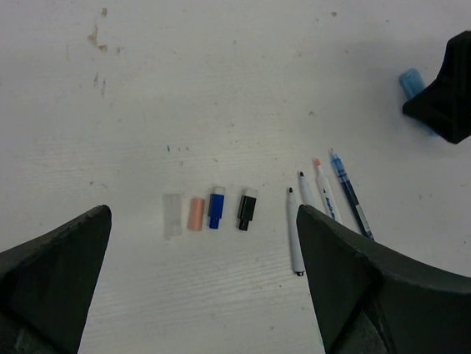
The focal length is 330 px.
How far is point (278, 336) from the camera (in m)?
0.315
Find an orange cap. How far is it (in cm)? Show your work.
Pixel: (197, 203)
Edge pixels: (194, 230), (198, 197)
Size in pixels = √((198 − 194)² + (230 − 197)²) = 33 px
Actual size ≈ 3.2 cm
Distance = focal length × actual size ÷ size in pixels = 330 × 3.2 ÷ 33 = 32.0 cm
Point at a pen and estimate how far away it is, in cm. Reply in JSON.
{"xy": [338, 166], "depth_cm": 34.7}
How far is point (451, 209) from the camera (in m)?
0.374
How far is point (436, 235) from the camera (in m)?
0.365
